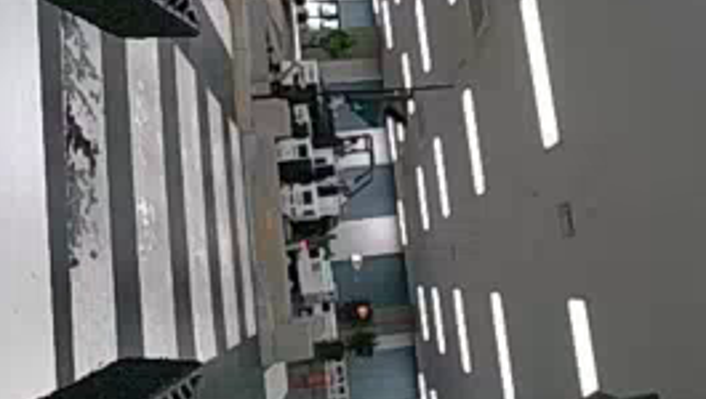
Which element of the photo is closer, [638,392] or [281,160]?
[638,392]

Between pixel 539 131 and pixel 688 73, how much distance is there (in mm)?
2056

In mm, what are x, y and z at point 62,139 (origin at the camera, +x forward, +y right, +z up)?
(2387, -1129, 237)

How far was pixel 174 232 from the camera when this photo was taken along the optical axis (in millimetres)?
3744

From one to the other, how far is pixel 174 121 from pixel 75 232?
1.73 metres

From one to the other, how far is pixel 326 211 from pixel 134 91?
672.5 cm

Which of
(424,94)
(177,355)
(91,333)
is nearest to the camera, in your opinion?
(91,333)

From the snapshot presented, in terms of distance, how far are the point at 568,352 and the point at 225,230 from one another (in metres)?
3.09

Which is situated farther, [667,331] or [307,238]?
[307,238]

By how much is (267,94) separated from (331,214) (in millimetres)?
3541

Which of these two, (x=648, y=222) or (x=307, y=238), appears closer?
(x=648, y=222)

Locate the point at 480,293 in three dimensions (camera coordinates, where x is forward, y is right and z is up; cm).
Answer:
(710.8, 160.2, -117.8)

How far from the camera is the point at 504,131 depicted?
544.6cm

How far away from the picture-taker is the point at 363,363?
466.28 inches

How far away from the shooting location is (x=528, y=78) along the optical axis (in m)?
4.68

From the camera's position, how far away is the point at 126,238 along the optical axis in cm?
293.2

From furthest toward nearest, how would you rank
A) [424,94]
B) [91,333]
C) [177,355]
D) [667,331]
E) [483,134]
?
[424,94], [483,134], [177,355], [667,331], [91,333]

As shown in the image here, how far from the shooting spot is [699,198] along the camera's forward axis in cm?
253.6

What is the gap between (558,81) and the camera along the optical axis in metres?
4.05

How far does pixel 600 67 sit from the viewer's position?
340.1 centimetres

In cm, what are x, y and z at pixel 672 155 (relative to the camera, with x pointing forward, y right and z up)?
(271.6, 158.7, 22.0)

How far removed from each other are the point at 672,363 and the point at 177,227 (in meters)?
3.02

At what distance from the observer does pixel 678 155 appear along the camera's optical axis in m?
2.68
